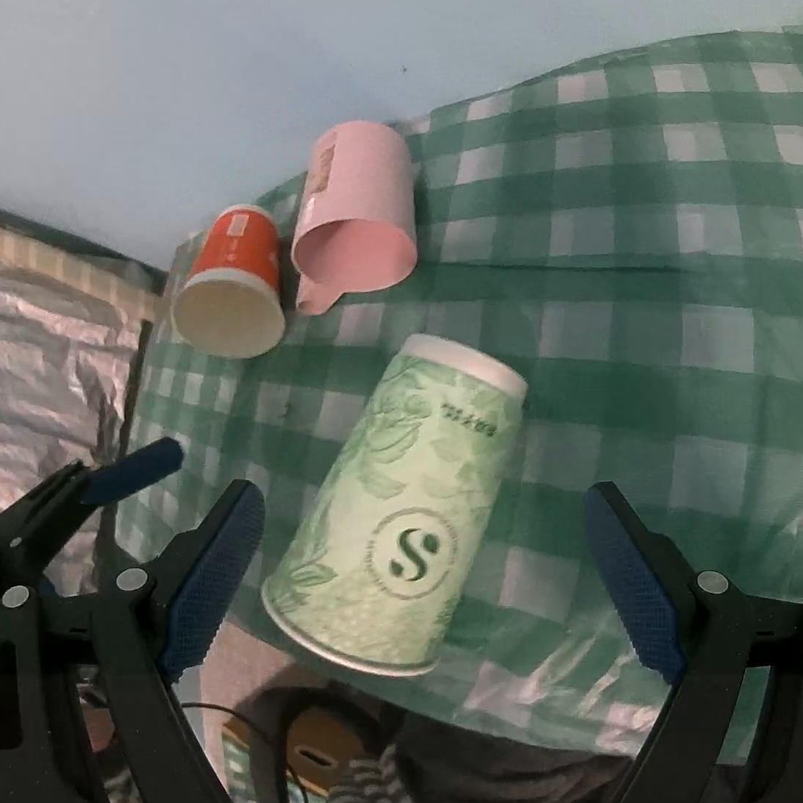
Input: Is the orange cup at column 232, row 282 nearer the camera than the mug at column 360, row 215, or is it the reverse?
Output: The mug.
Input: The mug at column 360, row 215: how wide?
Output: 0.068 meters.
Input: distance from camera to the tablecloth at column 735, row 333?
Output: 0.166 meters.
